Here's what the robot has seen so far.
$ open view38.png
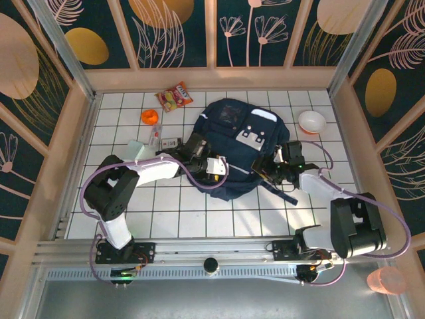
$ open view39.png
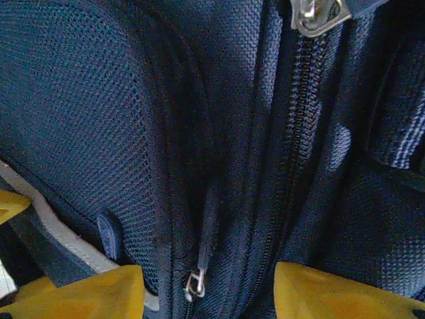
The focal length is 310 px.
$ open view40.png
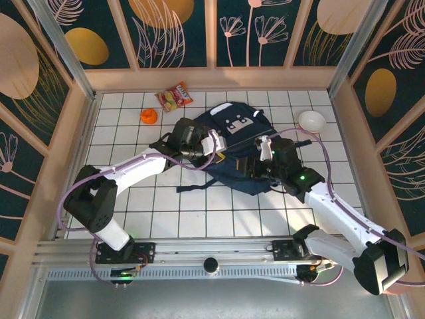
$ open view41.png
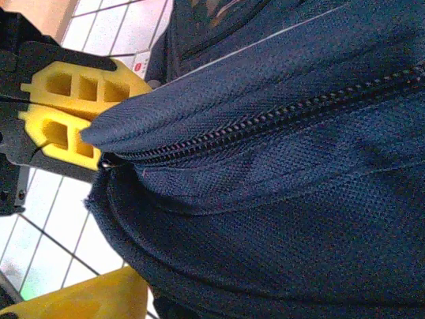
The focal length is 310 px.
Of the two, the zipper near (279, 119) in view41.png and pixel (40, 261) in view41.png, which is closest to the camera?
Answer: I'd say the zipper near (279, 119) in view41.png.
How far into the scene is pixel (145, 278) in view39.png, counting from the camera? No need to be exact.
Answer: Somewhere near 11 centimetres.
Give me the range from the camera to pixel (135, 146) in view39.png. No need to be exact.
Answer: The depth is 10 centimetres.
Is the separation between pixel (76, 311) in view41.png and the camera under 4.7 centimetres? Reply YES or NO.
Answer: NO
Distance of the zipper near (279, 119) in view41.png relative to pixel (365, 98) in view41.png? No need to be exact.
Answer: Roughly 2 centimetres.
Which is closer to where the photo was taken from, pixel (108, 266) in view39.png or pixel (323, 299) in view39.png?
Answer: I'd say pixel (323, 299) in view39.png.
